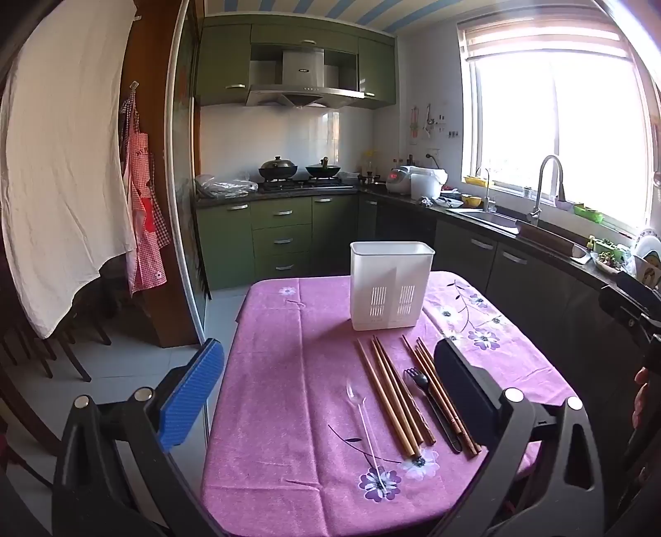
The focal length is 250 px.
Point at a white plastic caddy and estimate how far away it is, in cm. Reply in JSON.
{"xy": [390, 285], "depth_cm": 43.2}
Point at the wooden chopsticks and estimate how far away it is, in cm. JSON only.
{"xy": [392, 393], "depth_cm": 33.0}
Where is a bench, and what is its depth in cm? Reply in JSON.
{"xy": [288, 487], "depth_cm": 20.2}
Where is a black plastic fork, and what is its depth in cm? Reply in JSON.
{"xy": [429, 400], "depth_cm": 31.4}
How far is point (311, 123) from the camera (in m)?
2.142
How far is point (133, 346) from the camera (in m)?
1.291
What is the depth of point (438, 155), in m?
1.762
